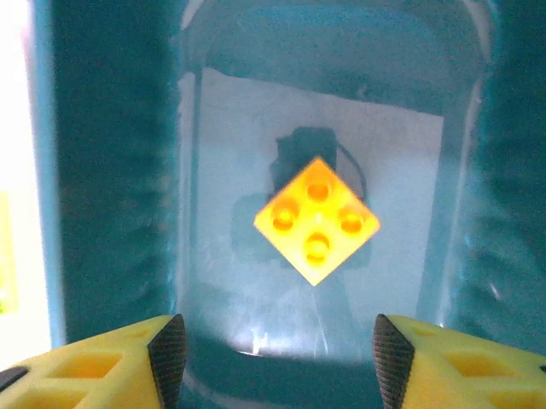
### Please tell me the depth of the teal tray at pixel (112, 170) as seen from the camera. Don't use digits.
Twelve centimetres.

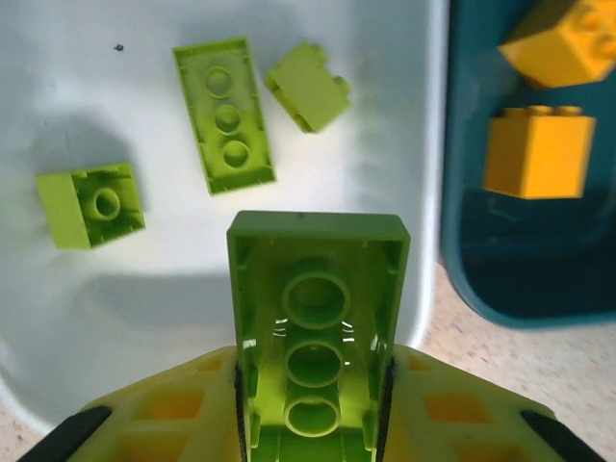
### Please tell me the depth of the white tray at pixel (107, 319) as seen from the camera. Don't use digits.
Nineteen centimetres.

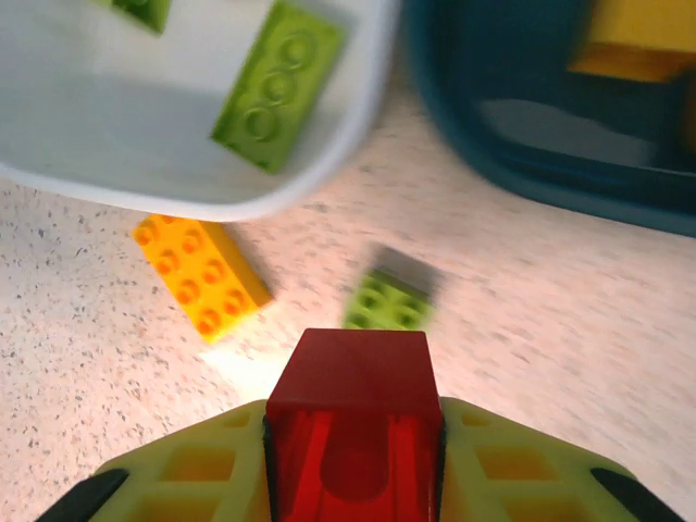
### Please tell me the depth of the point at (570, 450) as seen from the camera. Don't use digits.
Seven centimetres.

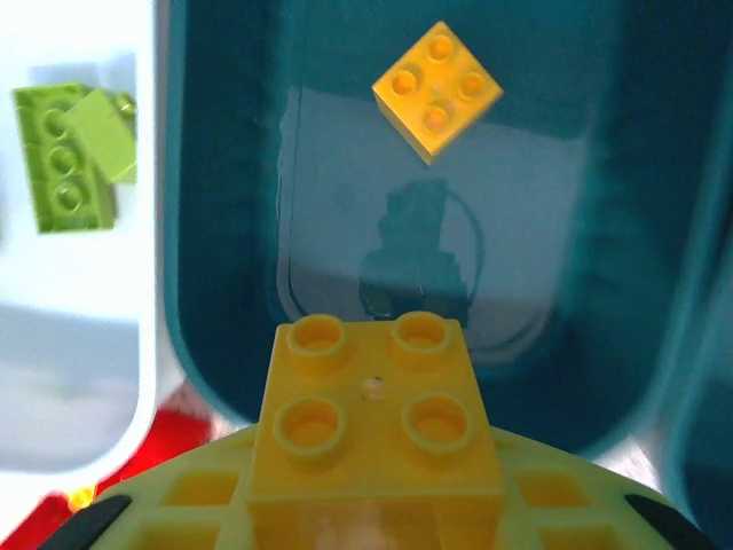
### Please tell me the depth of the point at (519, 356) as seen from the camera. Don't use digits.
Twenty centimetres.

